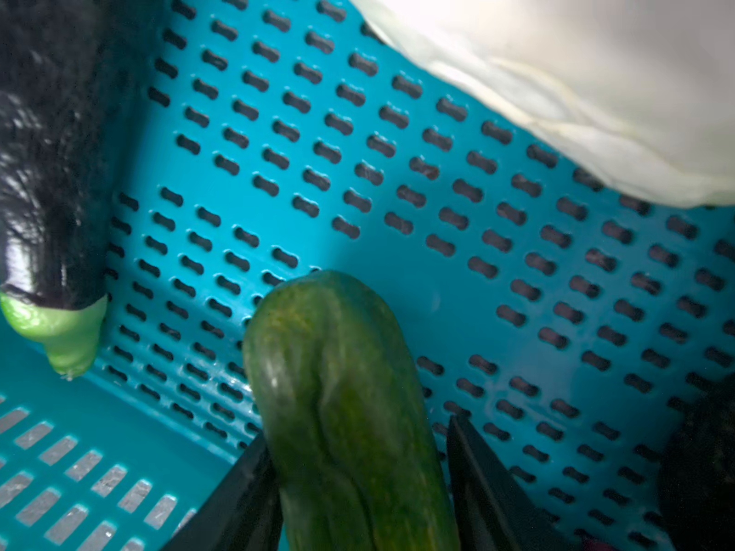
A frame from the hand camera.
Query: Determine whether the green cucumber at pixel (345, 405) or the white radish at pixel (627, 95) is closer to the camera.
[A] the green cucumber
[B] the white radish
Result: [B]
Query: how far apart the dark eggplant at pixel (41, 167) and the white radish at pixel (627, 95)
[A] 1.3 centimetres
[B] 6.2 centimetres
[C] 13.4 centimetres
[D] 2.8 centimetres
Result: [C]
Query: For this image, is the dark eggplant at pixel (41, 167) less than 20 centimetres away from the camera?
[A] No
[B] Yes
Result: [B]
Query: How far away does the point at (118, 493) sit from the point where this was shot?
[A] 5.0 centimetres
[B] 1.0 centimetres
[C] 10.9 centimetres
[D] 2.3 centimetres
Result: [C]
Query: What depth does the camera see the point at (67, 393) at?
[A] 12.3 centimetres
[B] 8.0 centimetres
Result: [A]
